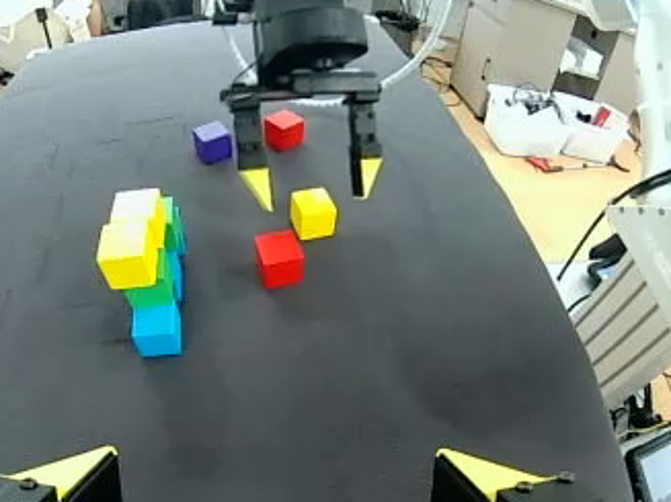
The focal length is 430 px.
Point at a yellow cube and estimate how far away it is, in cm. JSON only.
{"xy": [128, 253], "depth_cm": 25.1}
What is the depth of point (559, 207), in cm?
155.7
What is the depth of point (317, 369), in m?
0.305
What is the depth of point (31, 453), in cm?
26.4
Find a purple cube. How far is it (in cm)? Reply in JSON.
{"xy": [210, 136], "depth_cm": 41.3}
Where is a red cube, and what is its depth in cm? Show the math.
Pixel: (280, 248)
Opposite edges: (276, 232), (286, 286)
Size in the image = √((286 - 276)² + (286 - 232)²) = 55 px
Actual size ≈ 4.3 cm
Distance from the camera = focal length × actual size / size in the image = 430 × 4.3 / 55 = 33.6 cm
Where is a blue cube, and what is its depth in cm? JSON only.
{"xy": [156, 324], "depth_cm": 28.7}
